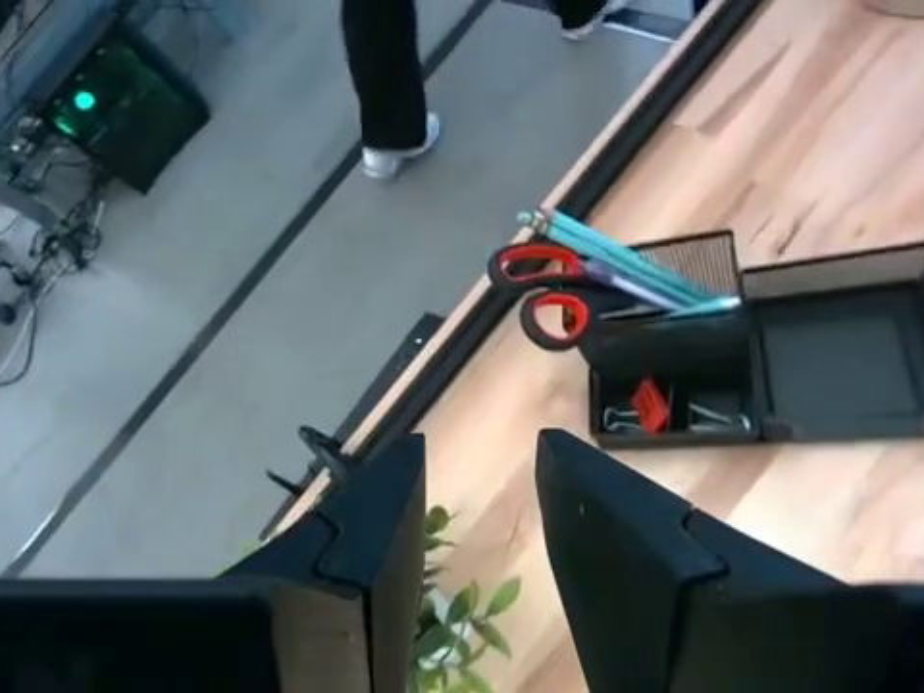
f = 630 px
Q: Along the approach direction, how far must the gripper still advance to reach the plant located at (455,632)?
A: 0.177 metres.
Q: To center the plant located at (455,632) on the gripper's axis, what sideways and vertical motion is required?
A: Right: 0.005 metres, then down: 0.211 metres.
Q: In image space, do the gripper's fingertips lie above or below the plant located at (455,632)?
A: Above.
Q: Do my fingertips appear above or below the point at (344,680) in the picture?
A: Above.
